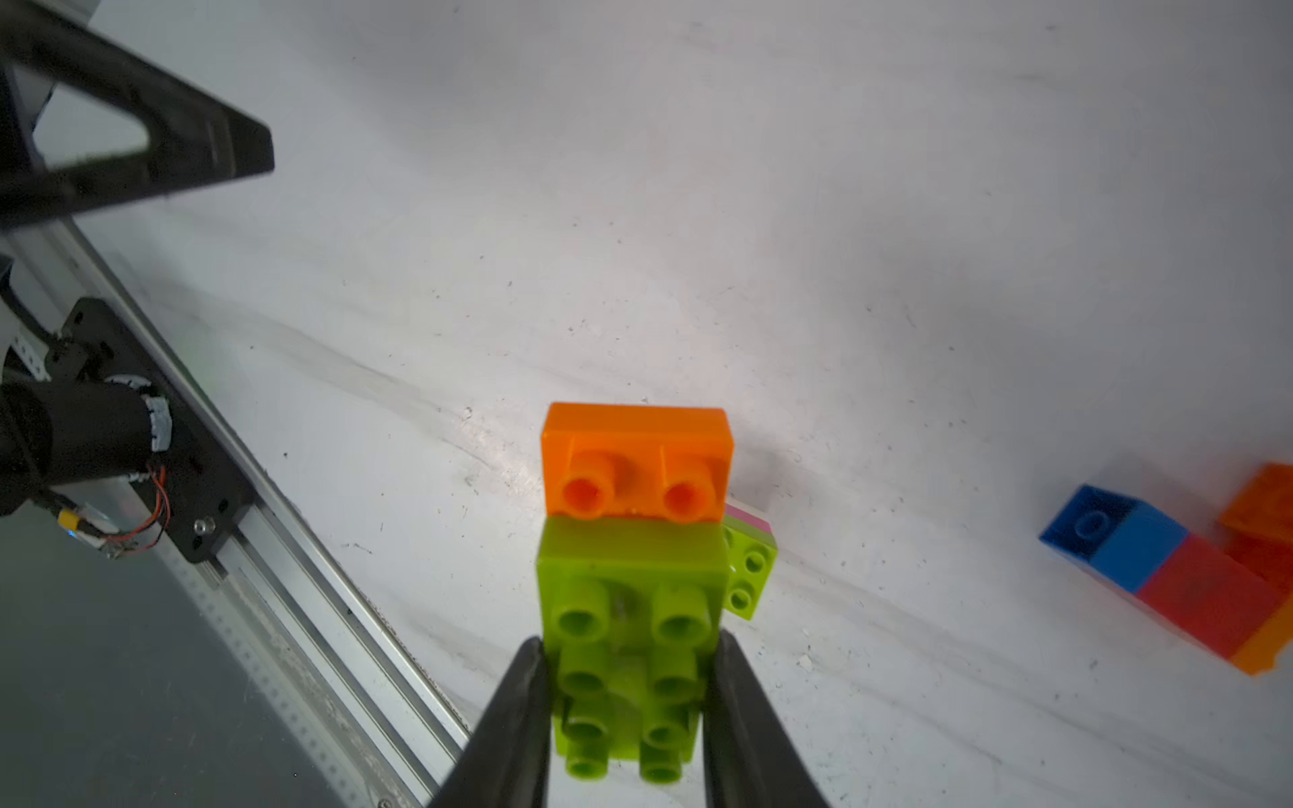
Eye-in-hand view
(1) Not the pixel distance, the real one: how far is the orange brick near (637, 448) from the lime green brick near (630, 594)? Answer in inches. No need to be exact. Answer in a sentence.
Solution: It comes to 1 inch.
(2) Is the lime green brick near (630, 594)'s width bigger than 2 inches?
Solution: no
(3) The lime green brick near (630, 594) — real length? Answer in inches. No need to be exact. Tell me briefly.
Solution: Roughly 2 inches at its longest.
